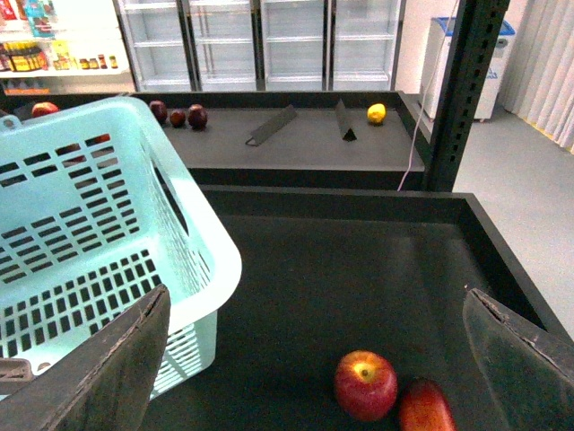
1. Could you estimate how far the apple at column 364, row 384 is from the camera?
1. 0.290 meters 2. 0.445 meters
2
2. point column 473, row 240 further from lens than the deeper red fruit at column 426, row 408
1. Yes 2. No
1
3. what is distance of point column 289, row 359 to the camera
1. 0.531 meters 2. 0.294 meters 3. 0.163 meters
1
